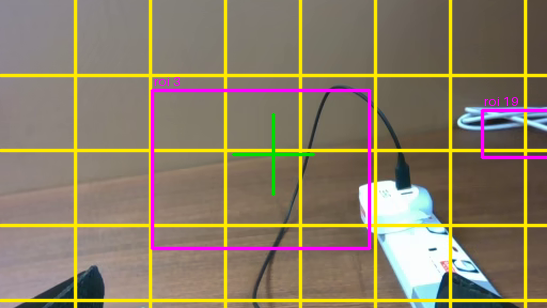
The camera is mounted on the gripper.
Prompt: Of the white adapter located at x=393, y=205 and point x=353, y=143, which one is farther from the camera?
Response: point x=353, y=143

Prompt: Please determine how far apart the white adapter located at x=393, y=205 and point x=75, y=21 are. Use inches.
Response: 21.4

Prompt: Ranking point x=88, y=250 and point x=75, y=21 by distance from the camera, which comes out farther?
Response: point x=75, y=21

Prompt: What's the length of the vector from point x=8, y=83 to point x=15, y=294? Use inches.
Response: 14.8

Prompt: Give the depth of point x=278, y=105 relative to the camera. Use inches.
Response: 23.6

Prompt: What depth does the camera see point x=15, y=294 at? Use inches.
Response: 15.5

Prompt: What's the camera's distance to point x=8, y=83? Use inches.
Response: 23.1

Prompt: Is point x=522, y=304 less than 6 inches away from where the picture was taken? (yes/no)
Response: No.

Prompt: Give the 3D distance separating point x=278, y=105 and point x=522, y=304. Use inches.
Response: 16.9

